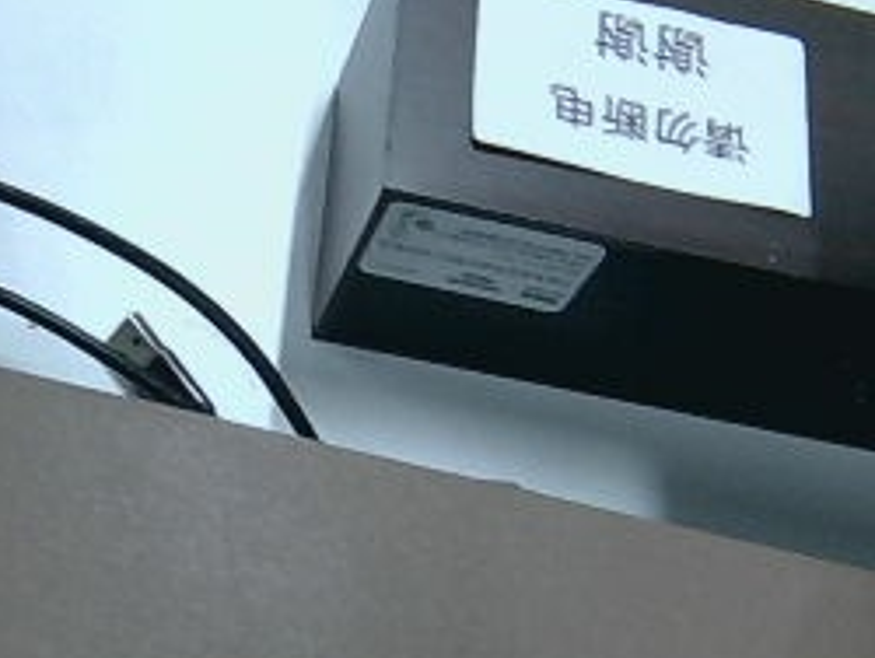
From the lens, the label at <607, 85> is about 0.37 metres away.
